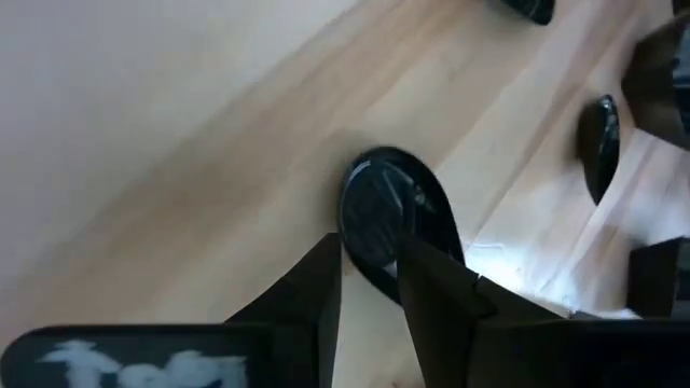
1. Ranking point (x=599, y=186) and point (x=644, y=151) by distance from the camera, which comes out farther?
point (x=644, y=151)
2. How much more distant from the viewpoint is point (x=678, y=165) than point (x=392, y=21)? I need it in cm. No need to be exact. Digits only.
23
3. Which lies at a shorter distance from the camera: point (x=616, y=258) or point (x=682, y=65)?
point (x=682, y=65)
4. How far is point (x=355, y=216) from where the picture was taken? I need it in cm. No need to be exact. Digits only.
13
